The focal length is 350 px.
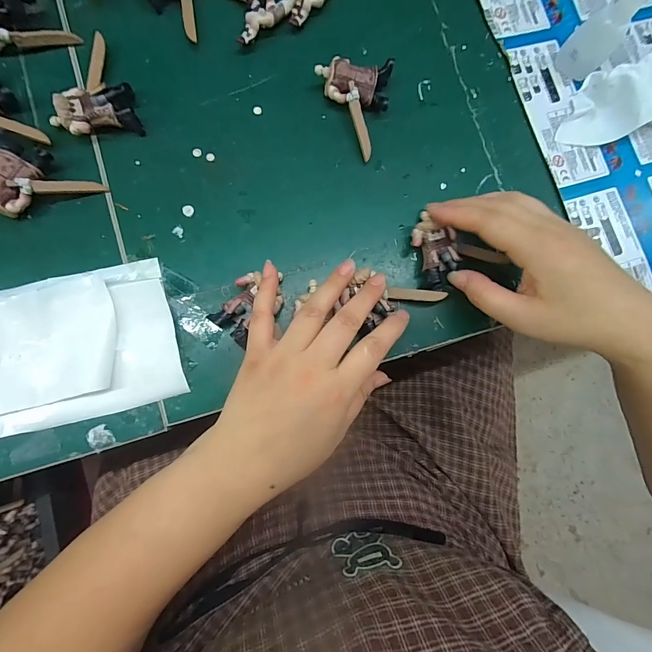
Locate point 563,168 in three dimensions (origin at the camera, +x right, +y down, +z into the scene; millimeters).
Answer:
(207, -138, 308)

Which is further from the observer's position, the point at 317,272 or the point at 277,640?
the point at 317,272

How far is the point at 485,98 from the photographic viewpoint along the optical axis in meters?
0.310

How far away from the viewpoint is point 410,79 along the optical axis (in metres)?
0.305

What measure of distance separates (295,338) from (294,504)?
18.6 cm

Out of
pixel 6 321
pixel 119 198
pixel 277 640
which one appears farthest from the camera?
pixel 119 198

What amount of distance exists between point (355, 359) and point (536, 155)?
252 millimetres

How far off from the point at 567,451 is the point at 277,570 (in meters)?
1.062

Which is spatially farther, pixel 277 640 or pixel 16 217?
pixel 16 217

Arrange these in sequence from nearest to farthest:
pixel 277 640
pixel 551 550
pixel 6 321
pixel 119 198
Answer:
pixel 277 640 → pixel 6 321 → pixel 119 198 → pixel 551 550

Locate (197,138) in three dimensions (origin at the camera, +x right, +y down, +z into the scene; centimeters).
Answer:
(-10.2, -14.9, 28.1)

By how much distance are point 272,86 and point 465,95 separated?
6.57 inches

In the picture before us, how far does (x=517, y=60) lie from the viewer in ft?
1.039

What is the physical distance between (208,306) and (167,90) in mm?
180

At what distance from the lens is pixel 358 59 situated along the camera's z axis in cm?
30.4

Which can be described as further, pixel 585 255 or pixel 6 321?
pixel 6 321

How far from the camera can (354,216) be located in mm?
286

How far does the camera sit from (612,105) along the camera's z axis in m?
0.306

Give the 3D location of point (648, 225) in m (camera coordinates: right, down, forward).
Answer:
(0.282, -0.088, 0.308)

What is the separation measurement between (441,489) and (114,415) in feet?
1.044

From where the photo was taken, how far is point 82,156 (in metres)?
0.269

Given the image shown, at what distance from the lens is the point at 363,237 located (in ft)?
0.939

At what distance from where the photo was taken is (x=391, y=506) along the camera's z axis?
0.326 m
